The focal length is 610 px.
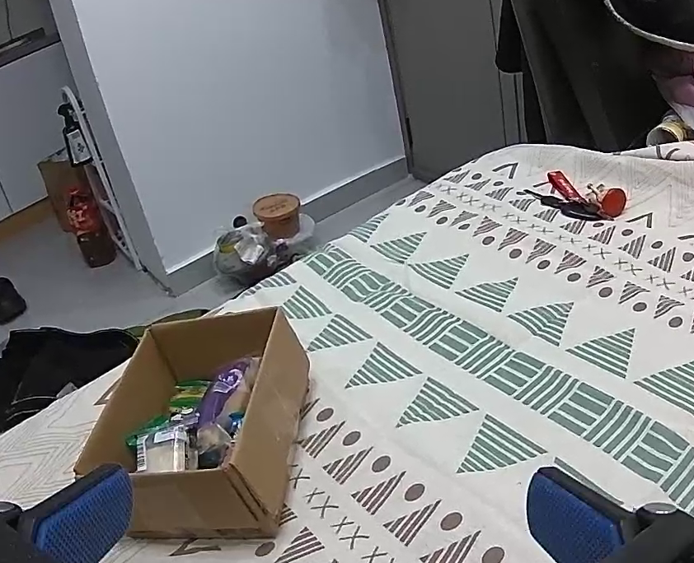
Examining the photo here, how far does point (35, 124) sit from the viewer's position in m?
2.396

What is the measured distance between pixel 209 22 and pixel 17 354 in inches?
38.51

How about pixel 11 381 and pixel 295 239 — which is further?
pixel 295 239

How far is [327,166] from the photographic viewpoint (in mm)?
1917

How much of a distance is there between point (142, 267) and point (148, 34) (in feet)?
2.504

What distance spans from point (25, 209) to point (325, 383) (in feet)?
7.801

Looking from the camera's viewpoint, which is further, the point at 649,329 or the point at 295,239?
the point at 295,239

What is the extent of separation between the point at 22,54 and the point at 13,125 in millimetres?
316

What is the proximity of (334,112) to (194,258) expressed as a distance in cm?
61.9

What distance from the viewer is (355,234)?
85.3 cm

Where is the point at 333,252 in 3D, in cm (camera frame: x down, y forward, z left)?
(-4.0, 83.0, 1.8)

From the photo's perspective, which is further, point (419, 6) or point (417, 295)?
point (419, 6)

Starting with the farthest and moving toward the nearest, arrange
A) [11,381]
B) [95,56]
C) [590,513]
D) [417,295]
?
1. [95,56]
2. [11,381]
3. [417,295]
4. [590,513]

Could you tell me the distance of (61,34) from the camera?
57.95 inches

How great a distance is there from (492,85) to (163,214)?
98.0 cm

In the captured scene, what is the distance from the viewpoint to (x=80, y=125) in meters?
1.695

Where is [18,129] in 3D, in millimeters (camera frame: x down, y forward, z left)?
(-682, 2353, 1416)

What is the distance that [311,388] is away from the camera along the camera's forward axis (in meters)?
0.610

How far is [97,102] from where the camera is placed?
4.831 ft

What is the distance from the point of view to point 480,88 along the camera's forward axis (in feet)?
5.509

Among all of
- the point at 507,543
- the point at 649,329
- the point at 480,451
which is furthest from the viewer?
the point at 649,329

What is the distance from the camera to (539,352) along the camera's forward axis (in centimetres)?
58.2

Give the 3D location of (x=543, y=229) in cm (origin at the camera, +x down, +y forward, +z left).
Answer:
(-6.9, 76.5, -25.3)
